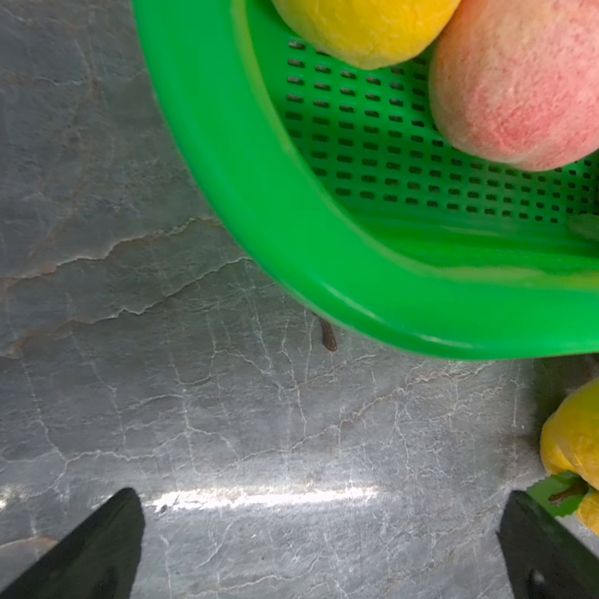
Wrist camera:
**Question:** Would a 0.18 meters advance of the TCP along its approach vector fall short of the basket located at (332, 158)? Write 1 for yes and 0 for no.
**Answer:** 0

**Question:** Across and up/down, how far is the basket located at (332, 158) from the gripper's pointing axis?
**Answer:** 0.007 meters right, 0.063 meters up

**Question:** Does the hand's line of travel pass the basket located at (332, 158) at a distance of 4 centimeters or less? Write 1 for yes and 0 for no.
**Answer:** 0

